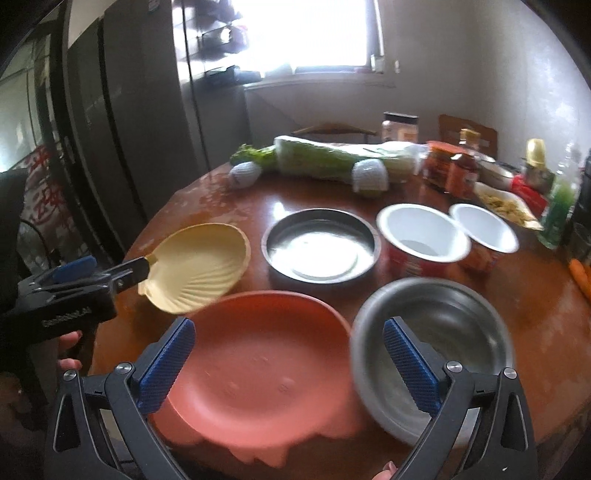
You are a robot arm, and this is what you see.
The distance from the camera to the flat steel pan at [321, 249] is 28.4 cm.
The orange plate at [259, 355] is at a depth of 18.0 cm.
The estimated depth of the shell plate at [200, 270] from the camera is 26.7 cm.
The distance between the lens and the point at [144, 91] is 62.2 cm.
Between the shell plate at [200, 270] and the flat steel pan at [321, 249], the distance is 15.5 cm.
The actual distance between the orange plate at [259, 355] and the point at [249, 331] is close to 2.5 cm.
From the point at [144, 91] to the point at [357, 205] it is 97.4 cm.
